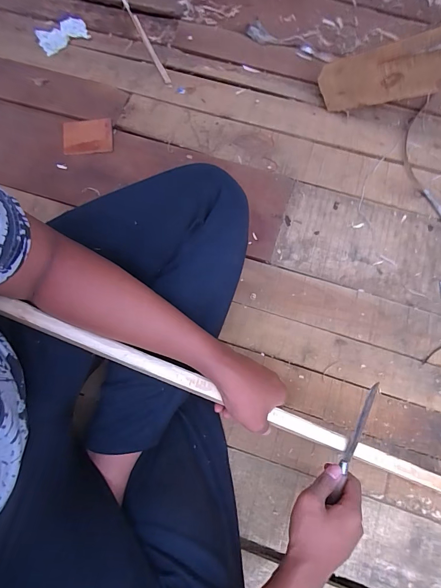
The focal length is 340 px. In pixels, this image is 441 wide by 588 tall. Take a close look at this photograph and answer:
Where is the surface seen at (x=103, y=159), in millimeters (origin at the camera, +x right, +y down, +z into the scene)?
(-248, -285, 719)

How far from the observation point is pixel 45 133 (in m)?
0.74

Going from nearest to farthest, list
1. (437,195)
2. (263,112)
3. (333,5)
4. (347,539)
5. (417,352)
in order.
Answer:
(347,539) < (417,352) < (437,195) < (263,112) < (333,5)

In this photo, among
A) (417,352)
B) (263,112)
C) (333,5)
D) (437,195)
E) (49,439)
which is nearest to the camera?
(49,439)

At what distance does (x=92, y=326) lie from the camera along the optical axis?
1.311 feet

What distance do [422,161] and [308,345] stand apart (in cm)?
47.9

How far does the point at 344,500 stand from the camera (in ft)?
1.36

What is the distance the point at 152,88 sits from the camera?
782 millimetres

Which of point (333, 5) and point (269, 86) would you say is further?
point (333, 5)

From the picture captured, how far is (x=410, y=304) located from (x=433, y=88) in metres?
0.39

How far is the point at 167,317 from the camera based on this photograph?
0.40 meters

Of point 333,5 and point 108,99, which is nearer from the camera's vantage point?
point 108,99

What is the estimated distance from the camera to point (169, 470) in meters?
0.45

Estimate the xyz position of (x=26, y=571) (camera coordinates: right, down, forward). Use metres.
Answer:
(-0.244, 0.348, 0.426)

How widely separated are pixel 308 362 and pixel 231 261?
0.823 feet

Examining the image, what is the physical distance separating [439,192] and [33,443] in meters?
0.85

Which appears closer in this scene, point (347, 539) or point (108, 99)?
point (347, 539)

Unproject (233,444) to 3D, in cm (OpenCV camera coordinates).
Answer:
(2.0, 24.4, 55.0)

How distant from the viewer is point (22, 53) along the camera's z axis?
0.83m

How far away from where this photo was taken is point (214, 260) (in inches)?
17.39

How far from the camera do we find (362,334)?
0.60 meters

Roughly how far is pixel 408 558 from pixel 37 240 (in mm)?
665

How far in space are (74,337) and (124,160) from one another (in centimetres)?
46.5
